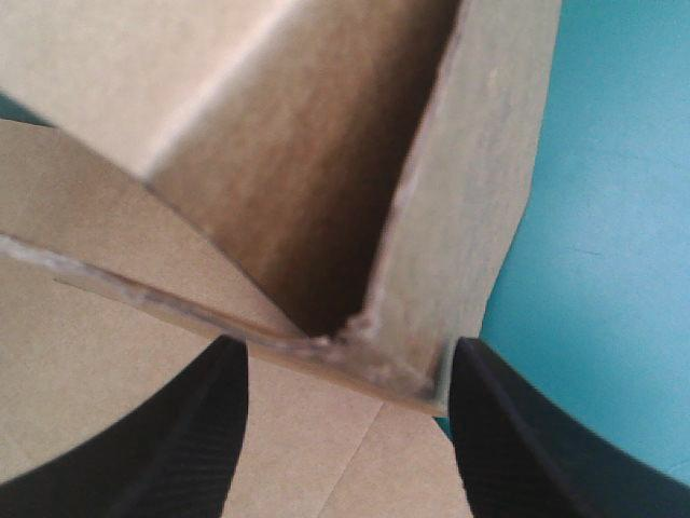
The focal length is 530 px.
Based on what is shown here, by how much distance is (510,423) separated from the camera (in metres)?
0.09

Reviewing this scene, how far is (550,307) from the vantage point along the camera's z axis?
0.742ft

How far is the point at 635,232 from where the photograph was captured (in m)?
0.22

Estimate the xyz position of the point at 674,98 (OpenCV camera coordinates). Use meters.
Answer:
(0.135, -0.055, 0.219)

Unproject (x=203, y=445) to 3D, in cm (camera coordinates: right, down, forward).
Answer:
(-2.3, 3.5, 8.9)

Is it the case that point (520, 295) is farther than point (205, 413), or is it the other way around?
point (520, 295)

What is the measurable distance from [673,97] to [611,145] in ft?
0.10

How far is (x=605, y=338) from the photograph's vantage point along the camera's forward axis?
8.56 inches

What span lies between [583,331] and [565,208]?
0.170 feet

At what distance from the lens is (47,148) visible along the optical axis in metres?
0.36

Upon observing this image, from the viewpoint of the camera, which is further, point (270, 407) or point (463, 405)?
point (270, 407)

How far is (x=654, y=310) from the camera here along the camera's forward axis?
0.697ft

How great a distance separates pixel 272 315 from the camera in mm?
276

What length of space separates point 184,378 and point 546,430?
0.06 m

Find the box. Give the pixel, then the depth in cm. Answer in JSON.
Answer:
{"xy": [119, 356], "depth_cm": 30.9}

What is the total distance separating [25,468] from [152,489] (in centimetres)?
32.8

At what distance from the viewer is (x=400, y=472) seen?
0.24 meters
